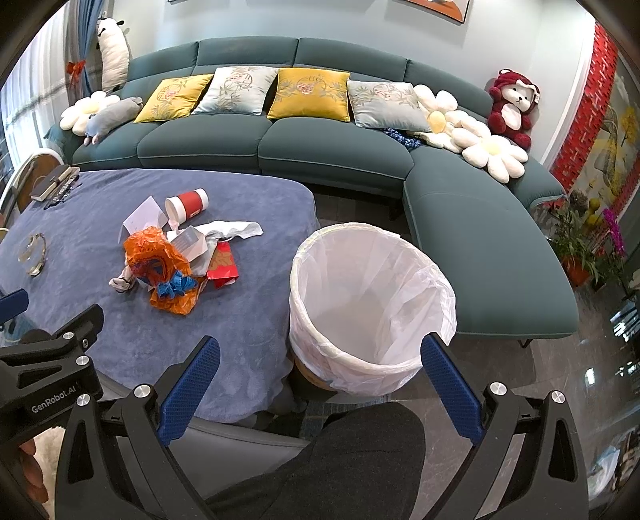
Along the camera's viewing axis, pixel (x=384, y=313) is 49.5 centimeters out.
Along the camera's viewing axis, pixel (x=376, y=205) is 137.1 centimeters out.
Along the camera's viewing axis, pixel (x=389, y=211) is 135.3 centimeters out.
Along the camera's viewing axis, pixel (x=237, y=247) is 46.4 centimeters out.
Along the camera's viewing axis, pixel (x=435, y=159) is 103.4 centimeters out.
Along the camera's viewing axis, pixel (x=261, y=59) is 113.3 centimeters out.
